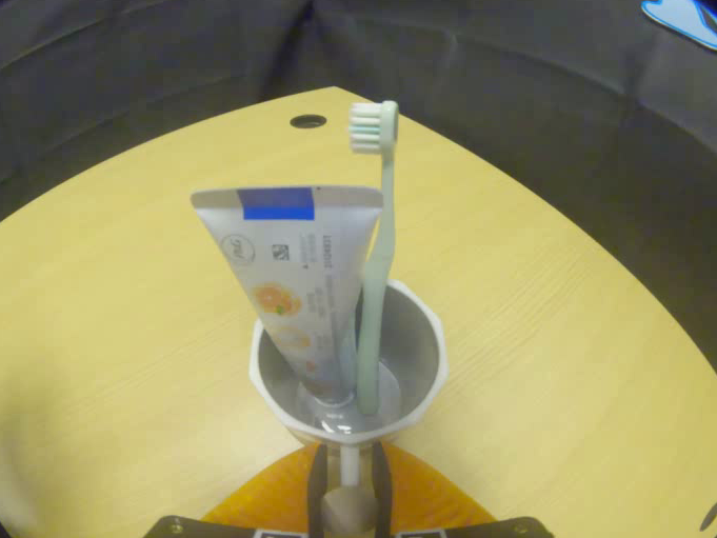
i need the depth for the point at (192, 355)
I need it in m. 0.232m
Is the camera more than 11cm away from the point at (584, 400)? Yes
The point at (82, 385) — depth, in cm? 20.1cm
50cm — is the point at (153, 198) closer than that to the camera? Yes
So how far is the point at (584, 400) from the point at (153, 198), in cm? 50.7cm
